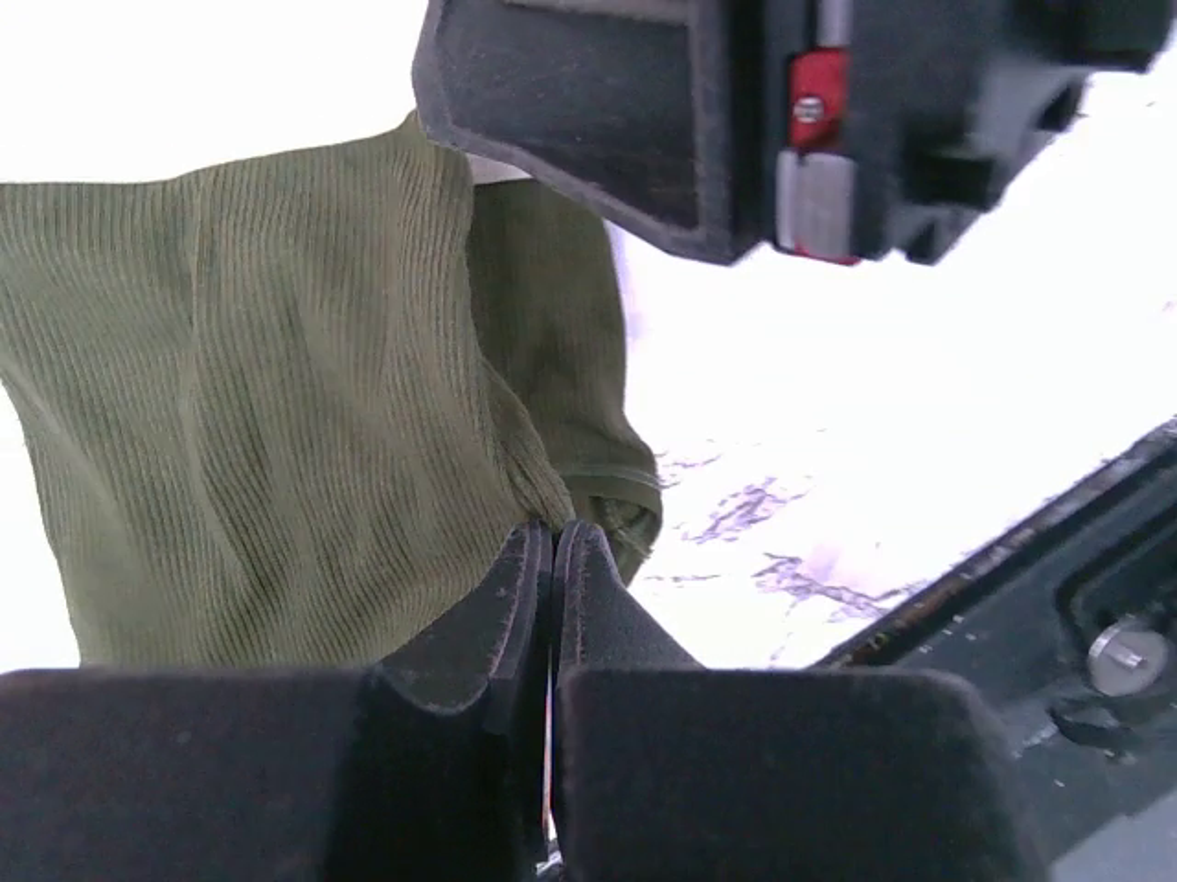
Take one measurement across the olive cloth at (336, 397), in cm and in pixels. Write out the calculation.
Actual span ≈ 15.5 cm
Endpoints: (30, 449), (624, 349)
Span in pixels = √((624 − 30)² + (449 − 349)²) = 602 px
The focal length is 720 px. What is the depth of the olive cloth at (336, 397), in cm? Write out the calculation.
Depth = focal length × actual span / span in pixels = 720 × 15.5 / 602 = 18.5 cm
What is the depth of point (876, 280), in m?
0.212
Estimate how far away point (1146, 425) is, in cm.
24.2
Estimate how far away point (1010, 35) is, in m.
0.052
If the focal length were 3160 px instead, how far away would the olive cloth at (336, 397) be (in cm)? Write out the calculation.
Depth = focal length × actual span / span in pixels = 3160 × 15.5 / 602 = 81.4 cm
